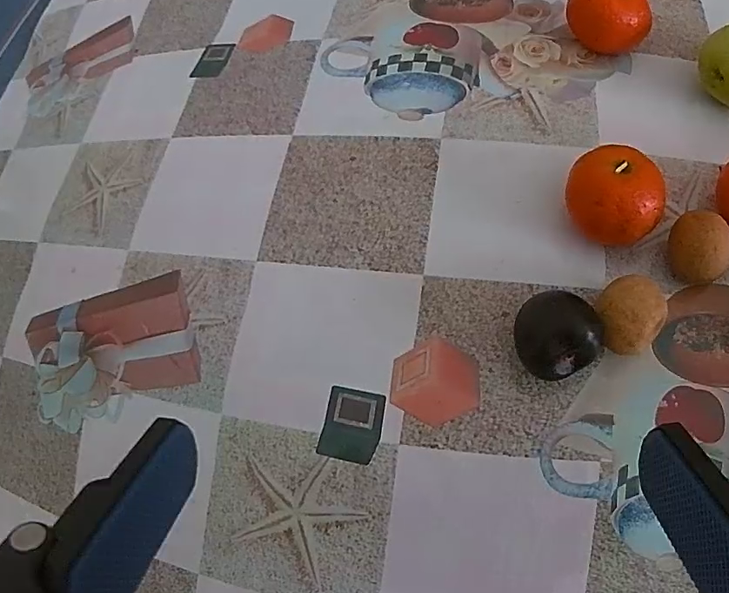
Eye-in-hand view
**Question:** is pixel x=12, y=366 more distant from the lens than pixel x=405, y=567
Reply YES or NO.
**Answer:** YES.

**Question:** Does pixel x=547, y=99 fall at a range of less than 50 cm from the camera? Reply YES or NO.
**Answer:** YES.

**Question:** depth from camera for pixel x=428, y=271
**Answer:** 19.6 cm.

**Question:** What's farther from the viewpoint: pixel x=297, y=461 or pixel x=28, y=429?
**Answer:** Pixel x=28, y=429.

